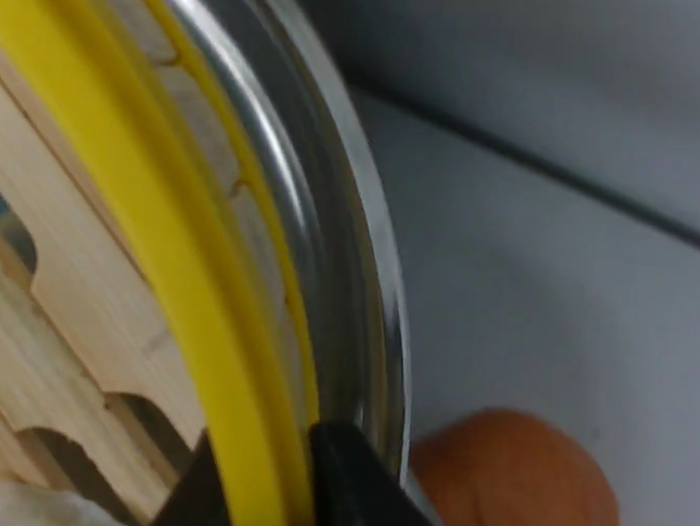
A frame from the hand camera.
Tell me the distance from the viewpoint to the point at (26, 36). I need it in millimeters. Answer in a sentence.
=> The distance between the lens and the point at (26, 36) is 67 millimeters.
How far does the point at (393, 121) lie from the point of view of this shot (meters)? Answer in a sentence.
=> From where the picture was taken, the point at (393, 121) is about 0.279 meters away.
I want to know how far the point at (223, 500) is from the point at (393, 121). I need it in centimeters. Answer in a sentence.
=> The straight-line distance between the point at (223, 500) and the point at (393, 121) is 19.9 centimeters.
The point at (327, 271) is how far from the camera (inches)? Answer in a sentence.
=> Along the camera's viewing axis, the point at (327, 271) is 6.4 inches out.
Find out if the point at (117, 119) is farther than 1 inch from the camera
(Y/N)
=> Y
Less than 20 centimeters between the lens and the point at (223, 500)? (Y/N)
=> Y
